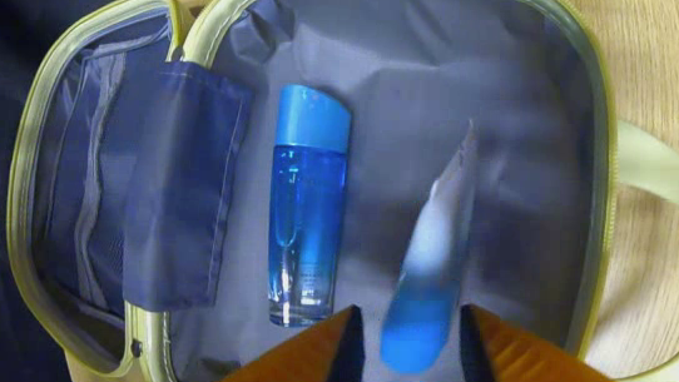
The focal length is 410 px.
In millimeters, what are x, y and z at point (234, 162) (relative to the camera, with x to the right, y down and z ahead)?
(-65, -19, 246)

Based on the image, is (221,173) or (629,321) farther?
(221,173)

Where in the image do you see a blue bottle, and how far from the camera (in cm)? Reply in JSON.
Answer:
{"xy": [306, 206], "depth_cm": 21.6}

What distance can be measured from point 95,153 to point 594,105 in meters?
0.342

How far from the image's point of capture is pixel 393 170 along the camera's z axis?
22.0cm

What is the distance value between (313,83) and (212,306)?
0.172m

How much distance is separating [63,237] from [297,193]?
25.3 cm

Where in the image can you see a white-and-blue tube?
(431, 256)

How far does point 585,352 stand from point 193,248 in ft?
0.672

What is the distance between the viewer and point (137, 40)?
285mm

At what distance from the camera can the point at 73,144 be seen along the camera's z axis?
31.1 cm

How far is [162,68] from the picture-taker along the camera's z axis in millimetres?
210

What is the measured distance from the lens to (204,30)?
20.9 centimetres

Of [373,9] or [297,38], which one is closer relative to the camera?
[373,9]

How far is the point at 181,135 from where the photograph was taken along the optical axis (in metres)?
0.208

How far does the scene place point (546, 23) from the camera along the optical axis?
0.142 metres

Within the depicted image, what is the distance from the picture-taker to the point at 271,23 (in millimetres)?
228

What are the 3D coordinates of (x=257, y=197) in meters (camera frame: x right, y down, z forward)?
(-0.050, 0.005, 0.244)
